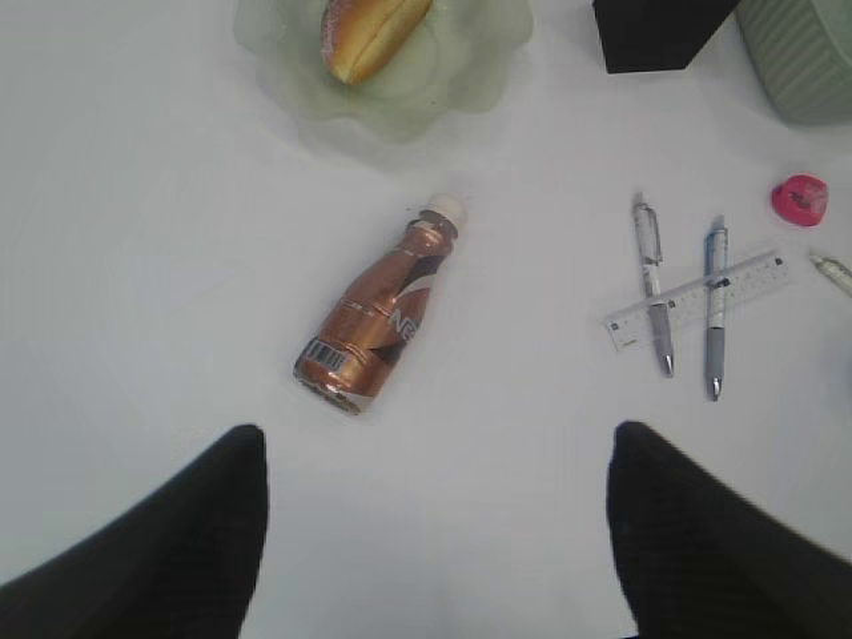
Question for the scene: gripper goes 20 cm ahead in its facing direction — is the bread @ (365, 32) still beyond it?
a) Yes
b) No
a)

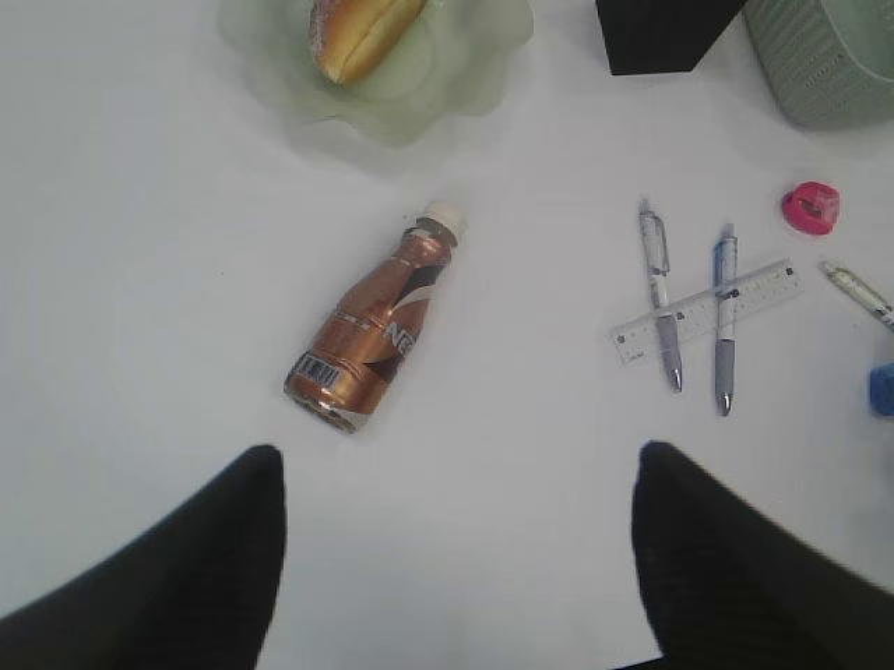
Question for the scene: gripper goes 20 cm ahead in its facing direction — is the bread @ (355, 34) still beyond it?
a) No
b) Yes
b)

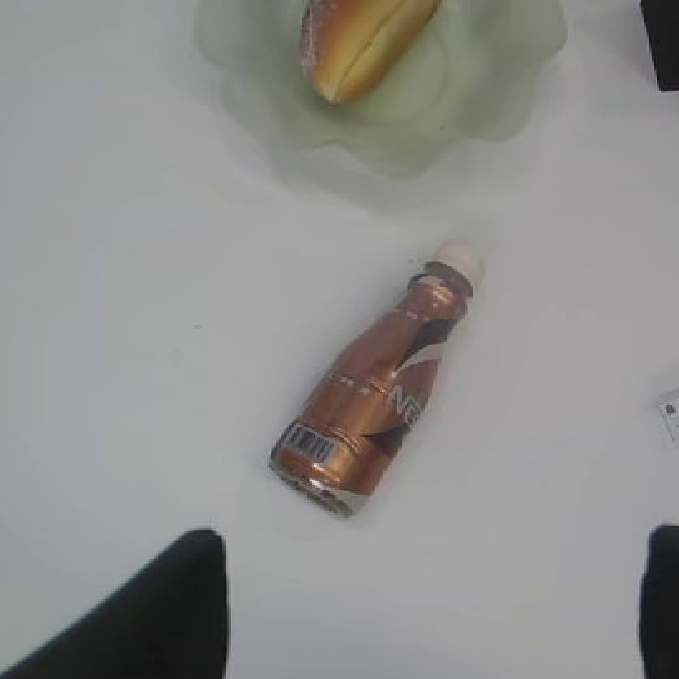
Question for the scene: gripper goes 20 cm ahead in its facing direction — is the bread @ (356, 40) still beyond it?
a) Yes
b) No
a)

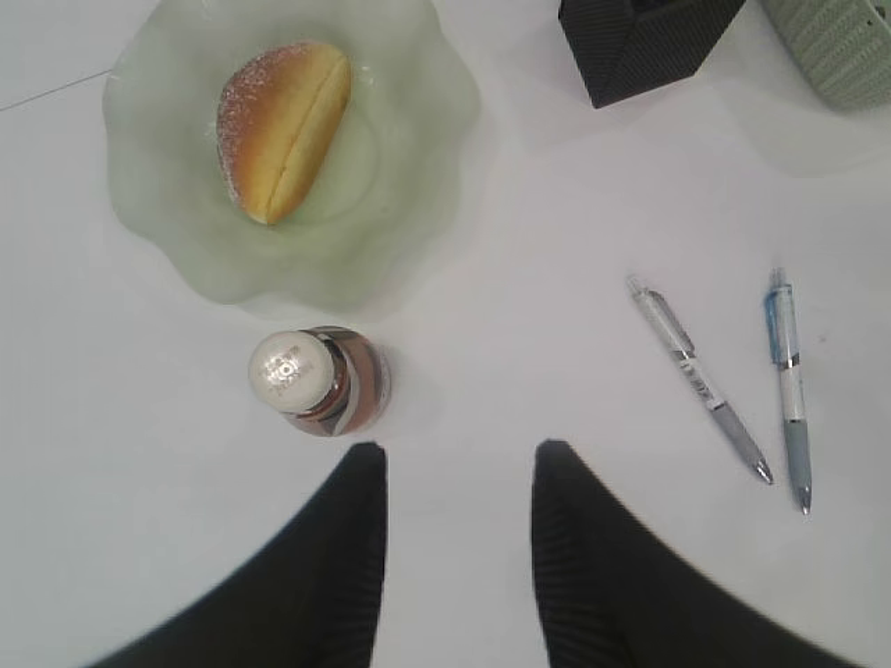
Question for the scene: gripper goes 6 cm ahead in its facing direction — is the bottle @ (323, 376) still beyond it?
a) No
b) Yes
b)

